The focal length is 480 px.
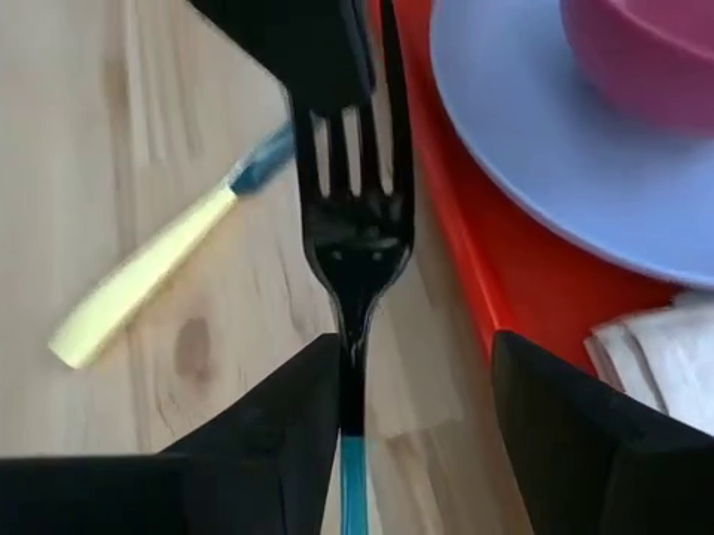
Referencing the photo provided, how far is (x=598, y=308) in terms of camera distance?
8.30 inches

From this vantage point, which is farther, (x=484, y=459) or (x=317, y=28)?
(x=484, y=459)

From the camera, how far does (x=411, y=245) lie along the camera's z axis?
110 millimetres

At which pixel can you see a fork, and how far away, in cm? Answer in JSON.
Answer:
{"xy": [359, 208], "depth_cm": 10.9}

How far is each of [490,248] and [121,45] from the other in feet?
0.865

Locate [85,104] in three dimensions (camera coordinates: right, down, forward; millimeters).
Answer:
(-163, -98, 291)

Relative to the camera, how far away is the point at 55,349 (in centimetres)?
21.7

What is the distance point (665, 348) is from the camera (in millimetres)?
183

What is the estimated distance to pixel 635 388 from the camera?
0.591ft

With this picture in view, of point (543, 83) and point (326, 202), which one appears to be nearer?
point (326, 202)

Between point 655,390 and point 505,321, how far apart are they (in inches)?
2.40

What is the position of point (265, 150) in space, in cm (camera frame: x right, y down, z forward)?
(-4.9, -6.3, 26.1)

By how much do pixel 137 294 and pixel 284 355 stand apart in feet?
0.245

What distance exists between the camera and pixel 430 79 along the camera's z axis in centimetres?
26.9

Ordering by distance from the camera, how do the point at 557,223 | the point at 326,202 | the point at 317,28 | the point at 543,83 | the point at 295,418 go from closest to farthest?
the point at 295,418 < the point at 317,28 < the point at 326,202 < the point at 557,223 < the point at 543,83

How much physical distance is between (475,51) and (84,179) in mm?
227

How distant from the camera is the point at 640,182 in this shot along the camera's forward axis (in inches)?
8.83

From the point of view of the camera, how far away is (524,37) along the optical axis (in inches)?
10.57
